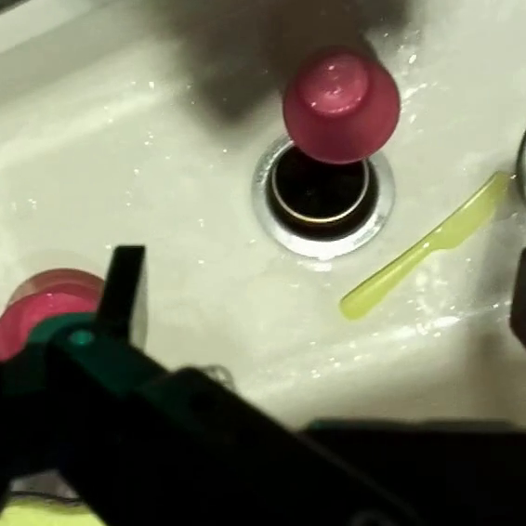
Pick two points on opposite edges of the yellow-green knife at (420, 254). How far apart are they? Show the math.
Real size ≈ 16.9 cm
Edge pixels: (345, 317), (511, 181)
Size in the image = √((511 − 345)² + (317 − 181)²) = 215 px
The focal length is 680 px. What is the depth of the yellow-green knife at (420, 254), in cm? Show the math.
Distance = focal length × real size / size in the image = 680 × 16.9 / 215 = 53.5 cm
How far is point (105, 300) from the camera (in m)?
0.13
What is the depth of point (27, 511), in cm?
48.9
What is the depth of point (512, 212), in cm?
52.8
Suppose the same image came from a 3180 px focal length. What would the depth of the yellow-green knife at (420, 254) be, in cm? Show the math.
Distance = focal length × real size / size in the image = 3180 × 16.9 / 215 = 250.0 cm
